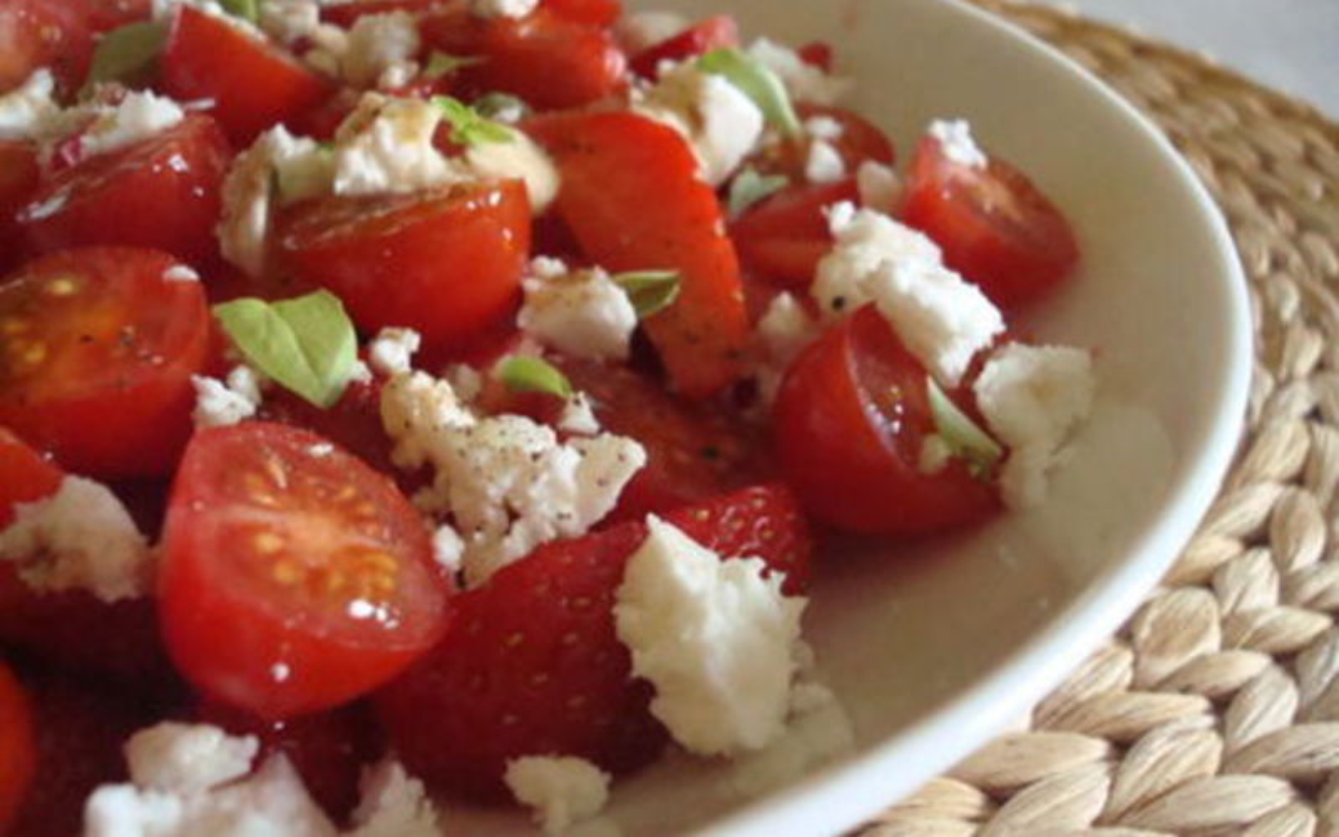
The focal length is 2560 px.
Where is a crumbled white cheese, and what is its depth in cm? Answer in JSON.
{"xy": [502, 472], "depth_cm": 22.1}
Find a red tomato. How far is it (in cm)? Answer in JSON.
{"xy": [293, 573], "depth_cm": 20.5}
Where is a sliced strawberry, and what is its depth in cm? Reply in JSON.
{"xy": [561, 653], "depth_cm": 21.4}
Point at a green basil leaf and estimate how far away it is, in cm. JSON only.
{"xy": [295, 342], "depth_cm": 22.9}
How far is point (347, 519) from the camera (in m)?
0.212
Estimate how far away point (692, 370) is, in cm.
25.3
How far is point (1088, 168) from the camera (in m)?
0.280
